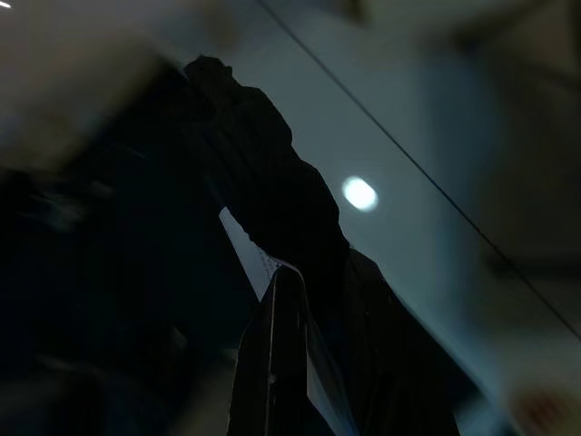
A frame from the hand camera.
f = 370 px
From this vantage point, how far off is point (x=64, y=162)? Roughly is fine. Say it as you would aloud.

ninety-six centimetres

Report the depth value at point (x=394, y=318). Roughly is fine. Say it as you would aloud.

seven centimetres

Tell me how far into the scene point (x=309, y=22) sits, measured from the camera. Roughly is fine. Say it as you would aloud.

ninety-one centimetres

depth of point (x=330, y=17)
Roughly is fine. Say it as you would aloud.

ninety centimetres

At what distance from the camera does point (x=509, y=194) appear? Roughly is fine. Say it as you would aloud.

eighty-four centimetres

